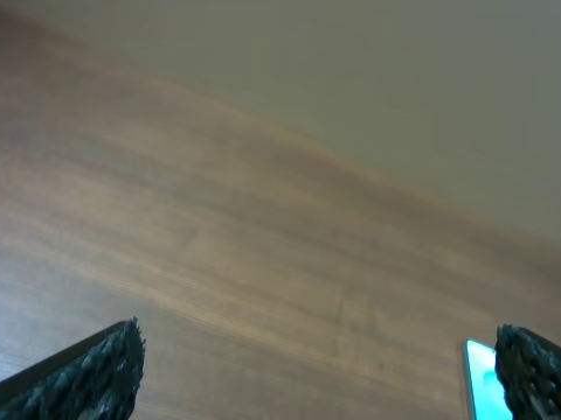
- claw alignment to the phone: Right: 156 mm / down: 245 mm.
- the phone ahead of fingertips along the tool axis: 185 mm.
